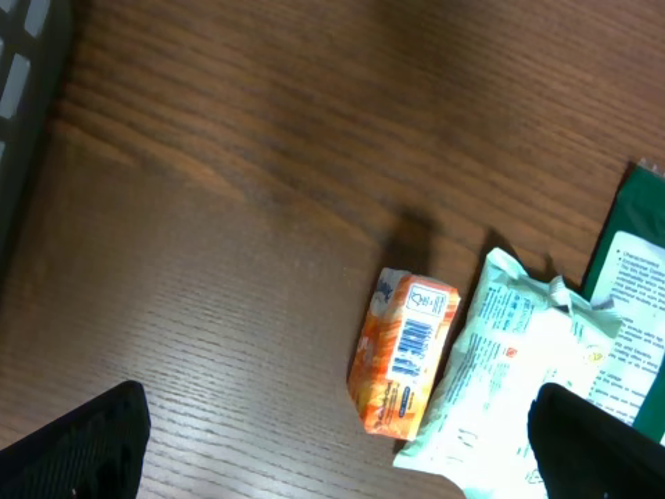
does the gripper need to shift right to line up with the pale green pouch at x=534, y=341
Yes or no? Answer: Yes
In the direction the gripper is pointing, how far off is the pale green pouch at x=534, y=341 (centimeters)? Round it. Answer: That'd be 12 centimeters.
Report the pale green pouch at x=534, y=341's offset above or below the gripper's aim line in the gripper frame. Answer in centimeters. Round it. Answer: The gripper should go 7 centimeters down.
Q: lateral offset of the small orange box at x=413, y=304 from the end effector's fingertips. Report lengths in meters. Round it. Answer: 0.04 meters to the right, approximately.
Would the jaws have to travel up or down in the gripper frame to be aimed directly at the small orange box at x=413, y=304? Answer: Move down.
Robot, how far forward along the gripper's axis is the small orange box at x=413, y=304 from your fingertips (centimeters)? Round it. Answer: That'd be 10 centimeters.
